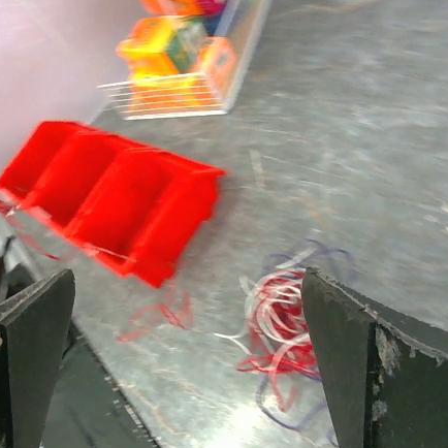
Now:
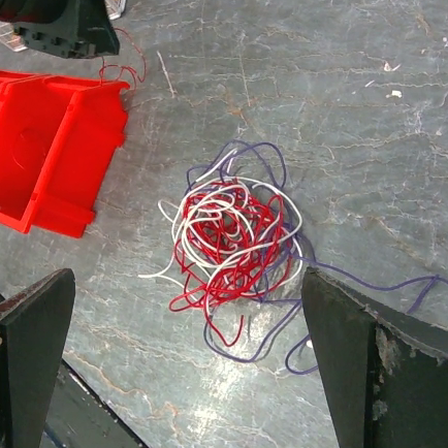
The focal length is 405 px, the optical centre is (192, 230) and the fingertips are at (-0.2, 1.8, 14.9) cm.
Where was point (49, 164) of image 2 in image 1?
[155, 226]
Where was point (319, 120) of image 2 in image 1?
[385, 238]
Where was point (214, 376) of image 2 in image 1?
[259, 435]
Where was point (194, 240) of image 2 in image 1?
[266, 315]
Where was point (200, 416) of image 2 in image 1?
out of view
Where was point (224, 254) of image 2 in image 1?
[291, 333]
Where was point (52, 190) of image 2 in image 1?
[149, 246]
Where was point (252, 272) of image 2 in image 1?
[310, 352]
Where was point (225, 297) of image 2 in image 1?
[284, 369]
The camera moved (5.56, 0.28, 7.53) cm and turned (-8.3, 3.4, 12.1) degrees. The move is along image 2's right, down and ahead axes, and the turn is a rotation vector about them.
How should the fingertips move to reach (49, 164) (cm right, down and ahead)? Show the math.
In image 1: (155, 226)
Lens distortion: small
Without the rotation = (155, 226) rotated by (8.3, -3.4, -12.1) degrees = (124, 178)
Shift in x = 124 - 49 = 75 px
Pixels from centre = 124 - 192 = -68 px
Depth = (focal length * move right - pixels from centre * move ahead) / shift = (405 * 5.56 - (-68) * 7.53) / 75 = (2251.8 - (-512.04)) / 75 = 2763.84 / 75 = 36.9 cm
Right of the camera = (x - centre x) * depth / focal length = (49 - 192) * 36.9 / 405 = -13.0 cm
Down from the camera = (y - centre y) * depth / focal length = (164 - 230) * 36.9 / 405 = -6.0 cm
Offset = (right, down, depth) - fingertips = (-13.0, -6.0, 36.9) - (-0.2, 1.8, 14.9) = (-12.8, -7.8, 22.0) cm
Between the fingers? no
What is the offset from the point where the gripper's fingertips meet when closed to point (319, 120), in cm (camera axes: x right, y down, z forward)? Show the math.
In image 1: (385, 238)
Lens distortion: small
Without the rotation = (385, 238) rotated by (8.3, -3.4, -12.1) degrees = (350, 142)
Shift in x = 350 - 319 = 31 px
Pixels from centre = 350 - 192 = 158 px
Depth = (focal length * move right - pixels from centre * move ahead) / shift = (405 * 5.56 - 158 * 7.53) / 31 = (2251.8 - 1189.74) / 31 = 1062.06 / 31 = 34.3 cm
Right of the camera = (x - centre x) * depth / focal length = (319 - 192) * 34.3 / 405 = 10.8 cm
Down from the camera = (y - centre y) * depth / focal length = (120 - 230) * 34.3 / 405 = -9.3 cm
Offset = (right, down, depth) - fingertips = (10.8, -9.3, 34.3) - (-0.2, 1.8, 14.9) = (11.0, -11.1, 19.4) cm
Between the fingers? no
